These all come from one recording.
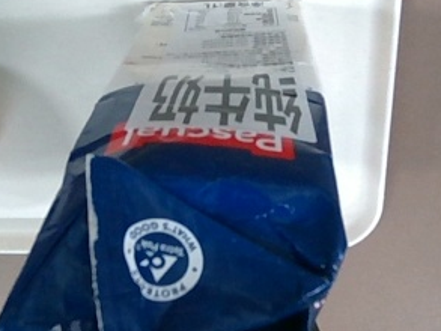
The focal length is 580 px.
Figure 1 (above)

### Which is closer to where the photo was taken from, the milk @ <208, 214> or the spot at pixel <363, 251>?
the milk @ <208, 214>

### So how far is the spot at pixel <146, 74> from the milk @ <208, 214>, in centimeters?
7.7 cm

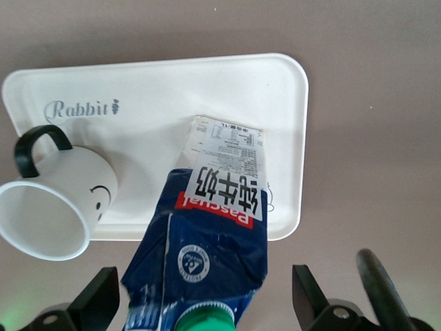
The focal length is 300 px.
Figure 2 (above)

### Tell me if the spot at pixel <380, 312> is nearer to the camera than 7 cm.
no

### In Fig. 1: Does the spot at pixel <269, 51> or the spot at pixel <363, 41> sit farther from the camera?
the spot at pixel <363, 41>

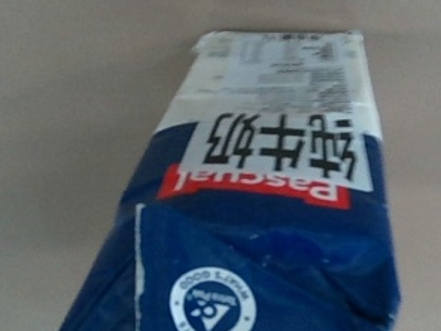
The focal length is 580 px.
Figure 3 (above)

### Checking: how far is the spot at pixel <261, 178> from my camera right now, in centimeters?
14.4 cm

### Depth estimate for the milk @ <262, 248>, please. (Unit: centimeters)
12.3 cm

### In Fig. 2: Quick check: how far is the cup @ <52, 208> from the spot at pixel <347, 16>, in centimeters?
34.4 cm

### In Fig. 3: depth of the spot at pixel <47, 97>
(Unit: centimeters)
30.0 cm

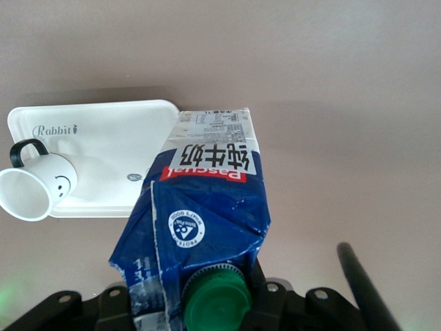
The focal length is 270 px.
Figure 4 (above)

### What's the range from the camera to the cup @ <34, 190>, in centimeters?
46.1 cm

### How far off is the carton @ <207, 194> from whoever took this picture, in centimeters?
12.9 cm

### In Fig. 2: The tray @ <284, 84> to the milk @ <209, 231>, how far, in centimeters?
17.4 cm

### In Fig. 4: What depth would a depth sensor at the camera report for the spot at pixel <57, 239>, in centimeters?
56.7 cm

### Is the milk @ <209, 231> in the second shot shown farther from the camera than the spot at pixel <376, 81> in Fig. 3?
no

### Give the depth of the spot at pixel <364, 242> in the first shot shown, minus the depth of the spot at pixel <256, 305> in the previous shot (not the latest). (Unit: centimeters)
24.0 cm

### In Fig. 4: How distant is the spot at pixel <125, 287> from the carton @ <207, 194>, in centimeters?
5.4 cm

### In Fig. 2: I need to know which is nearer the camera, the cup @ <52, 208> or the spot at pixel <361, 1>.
the spot at pixel <361, 1>

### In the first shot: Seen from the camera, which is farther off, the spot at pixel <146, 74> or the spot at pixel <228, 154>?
the spot at pixel <146, 74>

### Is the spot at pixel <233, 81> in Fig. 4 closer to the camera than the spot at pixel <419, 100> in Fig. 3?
no

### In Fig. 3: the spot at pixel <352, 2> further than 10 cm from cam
yes

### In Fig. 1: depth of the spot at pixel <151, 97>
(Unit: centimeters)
16.8 cm

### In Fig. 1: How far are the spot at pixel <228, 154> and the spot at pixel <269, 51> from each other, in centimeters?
8.3 cm

